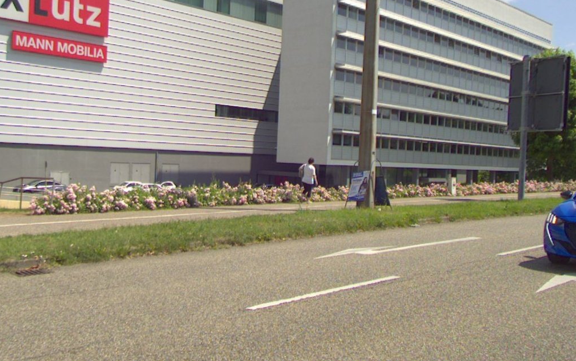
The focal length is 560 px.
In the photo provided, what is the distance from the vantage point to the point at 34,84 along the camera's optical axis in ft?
176

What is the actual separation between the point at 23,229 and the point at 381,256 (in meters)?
6.15

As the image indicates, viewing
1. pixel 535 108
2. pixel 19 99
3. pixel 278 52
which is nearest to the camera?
pixel 535 108

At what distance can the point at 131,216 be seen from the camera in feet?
41.9

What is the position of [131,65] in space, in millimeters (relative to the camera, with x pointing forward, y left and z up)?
(61663, 17690, 12455)

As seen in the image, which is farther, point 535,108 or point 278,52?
point 278,52

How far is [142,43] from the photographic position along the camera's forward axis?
205 feet

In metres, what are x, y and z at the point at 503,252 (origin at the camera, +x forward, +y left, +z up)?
(10.38, -3.66, -1.18)

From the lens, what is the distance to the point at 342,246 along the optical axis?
10.4 meters

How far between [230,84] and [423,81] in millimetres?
23963

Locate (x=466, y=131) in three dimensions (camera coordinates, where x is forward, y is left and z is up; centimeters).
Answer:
(8220, -2432, 656)

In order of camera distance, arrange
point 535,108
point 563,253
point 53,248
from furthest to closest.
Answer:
point 535,108
point 563,253
point 53,248

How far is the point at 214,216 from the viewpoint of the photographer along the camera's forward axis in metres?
12.7

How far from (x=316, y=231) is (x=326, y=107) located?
50.0 meters

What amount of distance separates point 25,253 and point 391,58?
64524mm

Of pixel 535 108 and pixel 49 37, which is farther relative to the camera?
pixel 49 37

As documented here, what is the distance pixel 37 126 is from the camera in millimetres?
54074

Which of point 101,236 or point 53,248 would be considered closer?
point 53,248

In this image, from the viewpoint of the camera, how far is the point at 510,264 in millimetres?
9056

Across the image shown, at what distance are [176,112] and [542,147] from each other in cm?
4181

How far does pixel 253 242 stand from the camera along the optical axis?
10.6m

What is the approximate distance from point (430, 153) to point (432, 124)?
3.65 m

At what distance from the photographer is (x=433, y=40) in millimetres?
75060
